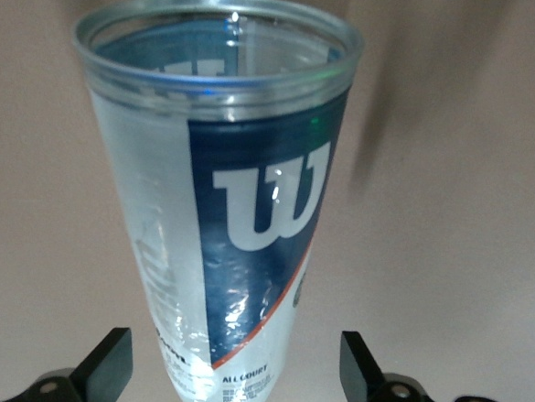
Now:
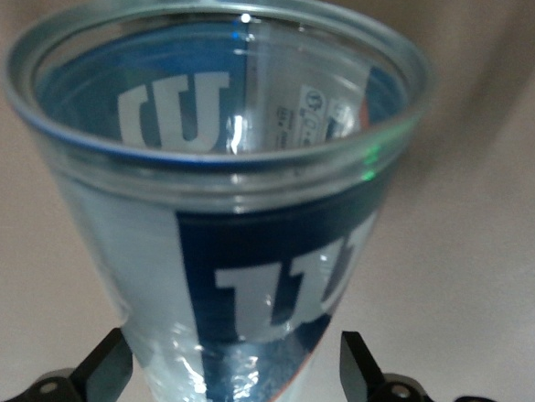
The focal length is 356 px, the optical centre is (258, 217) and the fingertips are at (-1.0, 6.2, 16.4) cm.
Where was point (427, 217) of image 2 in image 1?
[392, 188]
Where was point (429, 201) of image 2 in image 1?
[390, 171]
